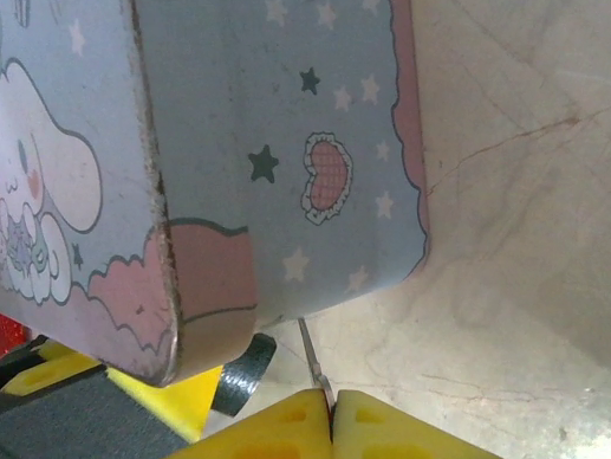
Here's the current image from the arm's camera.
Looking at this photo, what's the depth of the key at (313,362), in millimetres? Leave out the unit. 158
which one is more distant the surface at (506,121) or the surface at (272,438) surface at (506,121)
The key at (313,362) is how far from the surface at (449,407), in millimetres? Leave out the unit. 51
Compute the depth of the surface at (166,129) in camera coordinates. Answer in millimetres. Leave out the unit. 68
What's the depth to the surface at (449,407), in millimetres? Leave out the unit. 123
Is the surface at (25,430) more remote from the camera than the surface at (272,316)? yes
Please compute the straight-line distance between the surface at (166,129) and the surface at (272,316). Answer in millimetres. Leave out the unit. 37
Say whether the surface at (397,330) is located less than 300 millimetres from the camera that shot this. yes
